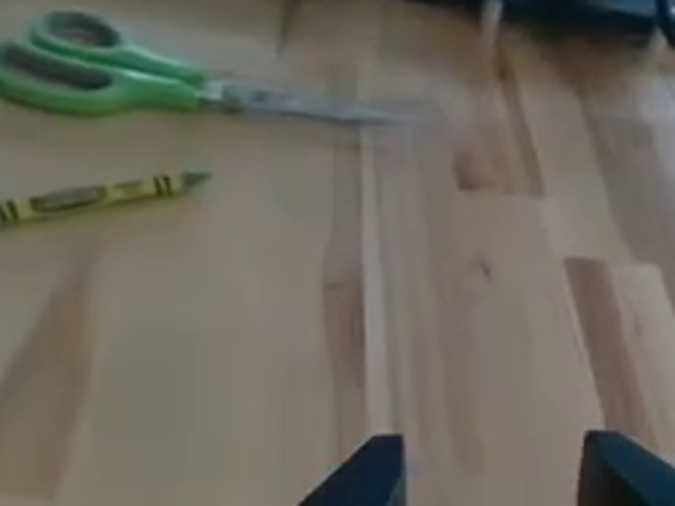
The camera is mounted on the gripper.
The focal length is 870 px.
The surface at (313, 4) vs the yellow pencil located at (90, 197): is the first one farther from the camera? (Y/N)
Y
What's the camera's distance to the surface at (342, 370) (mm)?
Maybe 308 mm.
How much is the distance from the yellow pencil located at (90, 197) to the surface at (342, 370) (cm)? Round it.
Somewhere around 13 cm.
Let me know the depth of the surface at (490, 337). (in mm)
I'd say 329 mm.
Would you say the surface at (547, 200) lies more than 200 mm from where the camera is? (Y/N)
Y
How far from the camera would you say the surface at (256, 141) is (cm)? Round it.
Looks like 40 cm.
